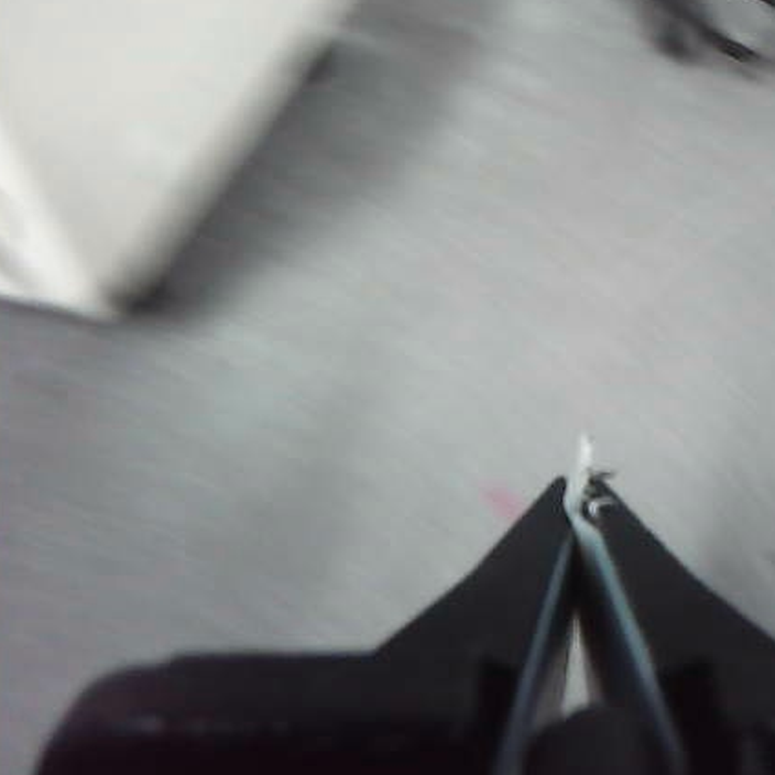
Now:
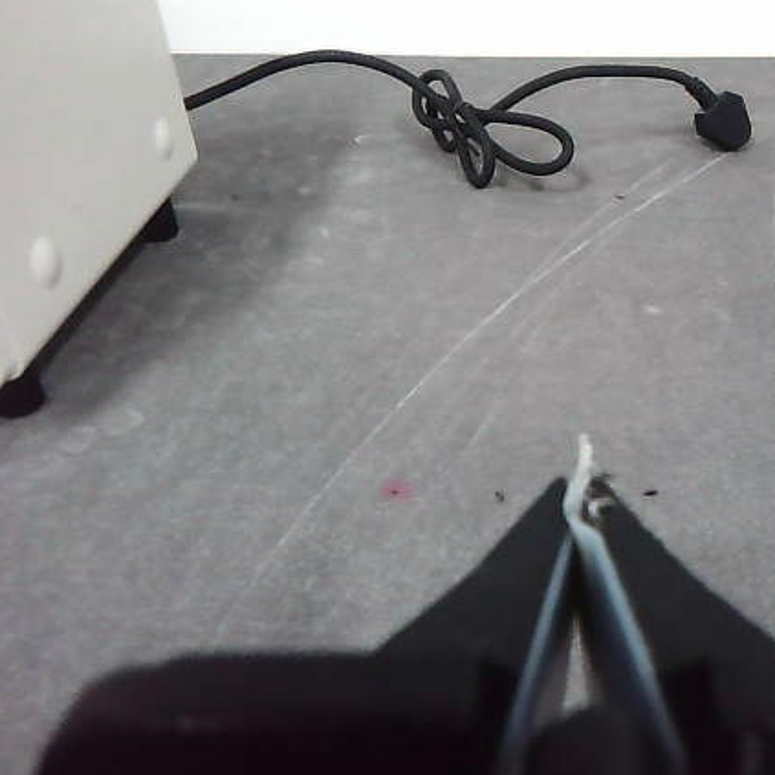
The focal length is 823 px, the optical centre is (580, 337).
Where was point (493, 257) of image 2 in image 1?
[670, 179]
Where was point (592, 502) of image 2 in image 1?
on the gripper
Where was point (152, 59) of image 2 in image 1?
out of view
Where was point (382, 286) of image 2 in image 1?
[536, 198]
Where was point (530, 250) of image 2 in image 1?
[715, 175]
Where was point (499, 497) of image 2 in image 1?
hidden
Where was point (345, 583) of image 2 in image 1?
hidden
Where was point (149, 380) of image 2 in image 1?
[273, 282]
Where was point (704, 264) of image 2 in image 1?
out of view
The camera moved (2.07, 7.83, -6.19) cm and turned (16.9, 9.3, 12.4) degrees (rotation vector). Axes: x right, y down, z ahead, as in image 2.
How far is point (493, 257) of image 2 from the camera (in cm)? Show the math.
Same point in image 1: (670, 179)
Lens distortion: small
Without the rotation = (670, 179) rotated by (-16.9, -9.3, -12.4) degrees = (526, 422)
Parallax in y = 422 − 257 = 165 px
Pixels from centre = 422 − 337 = 85 px
Depth = (focal length × move down − pixels from centre × move ahead) ÷ parallax = (823 × 7.83 − 85 × (-6.19)) ÷ 165 = (6444.09 − (-526.15)) ÷ 165 = 6970.24 ÷ 165 = 42.2 cm
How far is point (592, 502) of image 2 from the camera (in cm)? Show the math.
Same point in image 1: it moves with the camera, so can't triangulate
Depth by eye ≈ 11.6 cm
